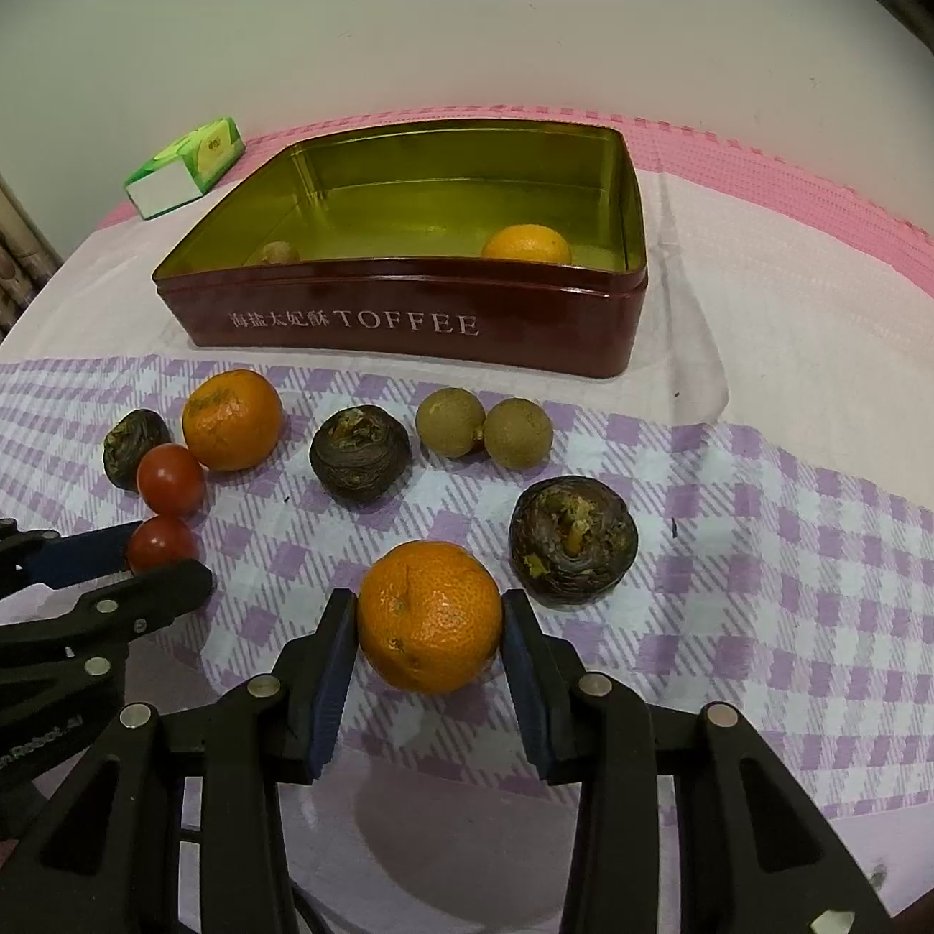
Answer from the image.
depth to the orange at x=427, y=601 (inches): 4
